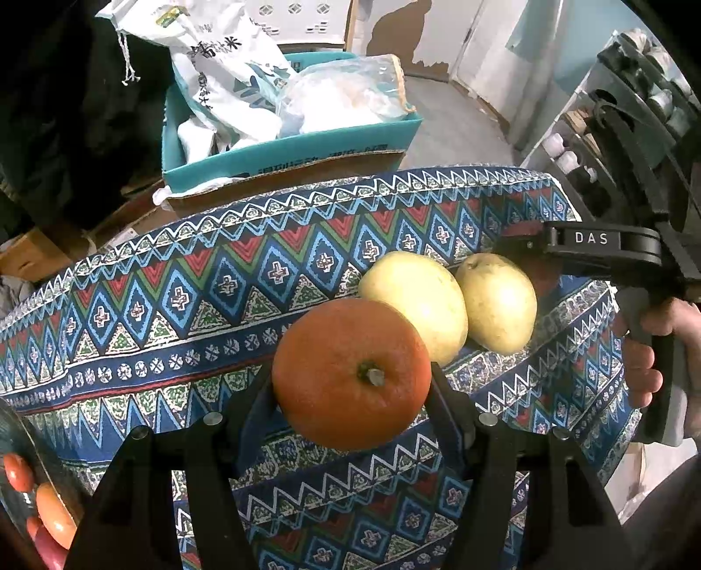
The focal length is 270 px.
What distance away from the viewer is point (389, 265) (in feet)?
0.50

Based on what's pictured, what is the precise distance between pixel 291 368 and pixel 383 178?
7.33 inches

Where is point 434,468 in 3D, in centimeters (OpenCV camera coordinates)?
(6.4, 12.7, 16.2)

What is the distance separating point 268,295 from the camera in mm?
179

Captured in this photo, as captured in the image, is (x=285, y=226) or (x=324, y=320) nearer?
(x=324, y=320)

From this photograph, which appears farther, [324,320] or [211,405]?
[211,405]

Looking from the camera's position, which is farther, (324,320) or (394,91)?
(394,91)

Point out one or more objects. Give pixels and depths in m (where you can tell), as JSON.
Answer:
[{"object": "teal cardboard box", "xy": [285, 149], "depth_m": 0.272}, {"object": "white rice bag", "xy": [228, 66]}, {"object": "patterned tablecloth", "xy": [175, 298], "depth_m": 0.158}]

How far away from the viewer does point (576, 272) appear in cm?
18.2

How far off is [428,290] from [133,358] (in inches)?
7.78

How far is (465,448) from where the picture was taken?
0.06 m

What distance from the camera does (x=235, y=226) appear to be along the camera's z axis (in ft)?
0.58

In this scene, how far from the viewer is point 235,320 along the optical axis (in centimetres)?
17.1

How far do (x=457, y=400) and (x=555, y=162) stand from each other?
1.12 meters

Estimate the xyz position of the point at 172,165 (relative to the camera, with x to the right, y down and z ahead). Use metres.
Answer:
(-0.212, -0.157, 0.244)

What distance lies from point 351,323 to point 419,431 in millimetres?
129

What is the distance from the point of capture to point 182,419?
13.7 cm

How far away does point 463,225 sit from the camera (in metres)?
0.23
